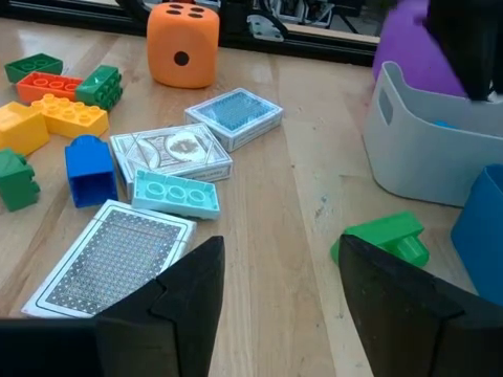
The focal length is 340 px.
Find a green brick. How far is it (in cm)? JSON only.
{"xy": [9, 171], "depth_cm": 23.1}
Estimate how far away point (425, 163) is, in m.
0.291
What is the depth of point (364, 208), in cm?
30.2
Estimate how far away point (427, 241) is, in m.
0.283
